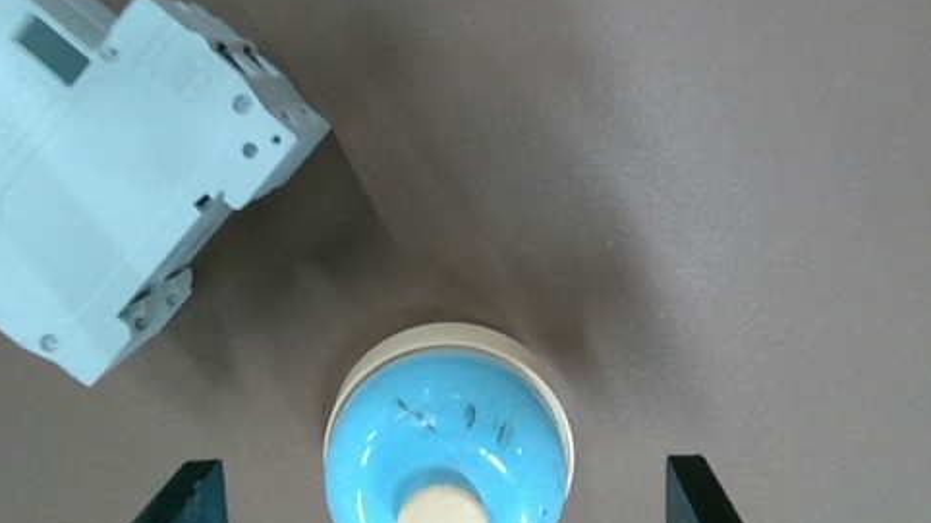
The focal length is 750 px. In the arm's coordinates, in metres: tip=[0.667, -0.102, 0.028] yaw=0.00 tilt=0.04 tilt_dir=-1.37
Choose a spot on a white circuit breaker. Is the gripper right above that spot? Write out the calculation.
White circuit breaker: pixel (93, 137)
Where the gripper would land: (445, 469)
Gap right in the image ~ -0.071 m
Gap up in the image ~ 0.074 m
Image right, in the arm's axes = (cos(yaw), sin(yaw)) = (cos(0.00), sin(0.00)) = (1.000, 0.000)
Image up, in the arm's axes = (-sin(yaw), cos(yaw)) = (0.000, 1.000)
Move = gap right * image right + gap up * image up = -0.071 * (1.000, 0.000) + 0.074 * (0.000, 1.000) = (-0.071, 0.074) m
Target = tip + move = (0.667, -0.102) + (-0.071, 0.074) = (0.596, -0.028) m
Distance to move = sqrt((-0.071)**2 + 0.074**2) = 0.103 m
Lined up (within 0.02 m)? 0.103 >= 0.02, so no
